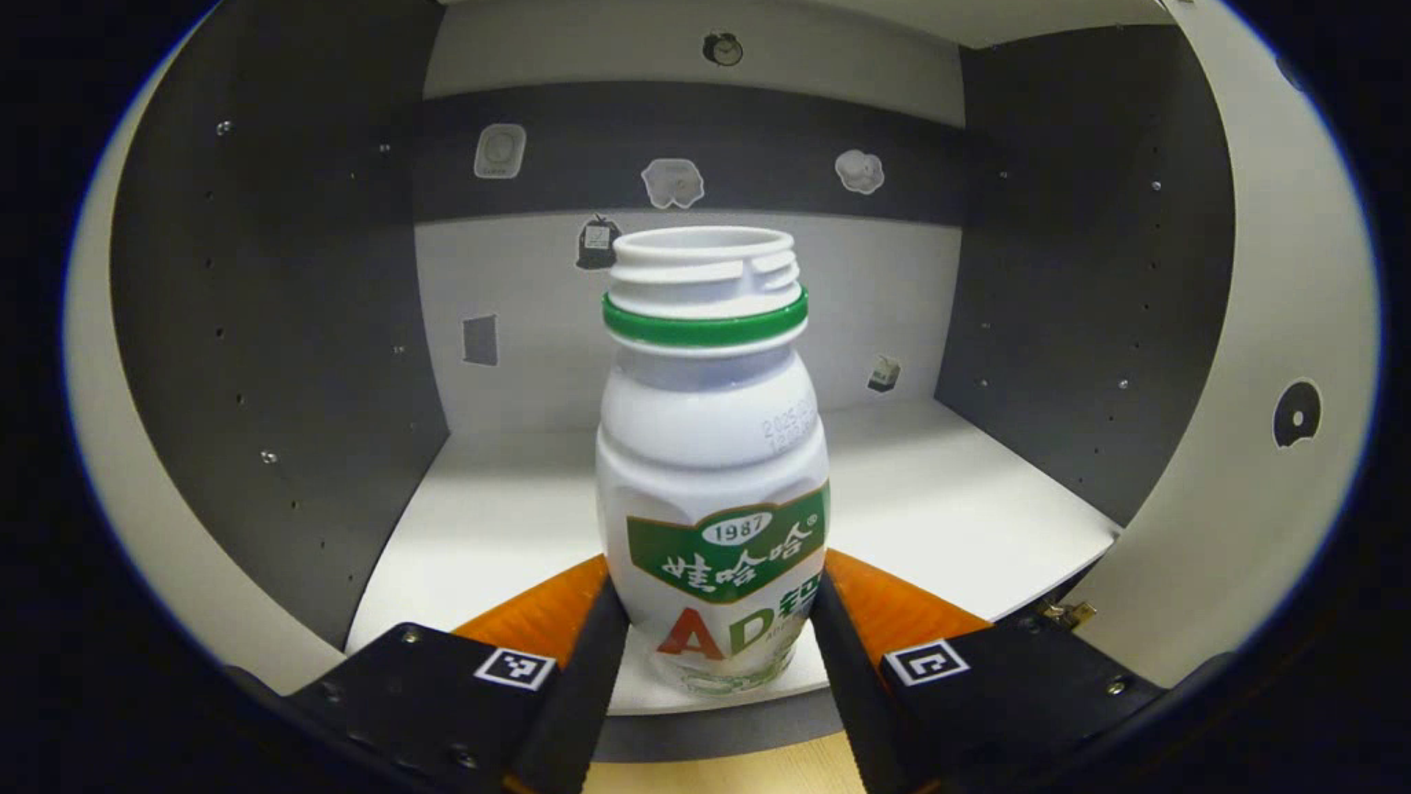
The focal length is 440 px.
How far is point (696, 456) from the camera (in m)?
0.067
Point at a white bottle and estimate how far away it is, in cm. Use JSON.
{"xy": [711, 432], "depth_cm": 6.7}
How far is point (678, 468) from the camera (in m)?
0.068
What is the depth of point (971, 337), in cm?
37.9
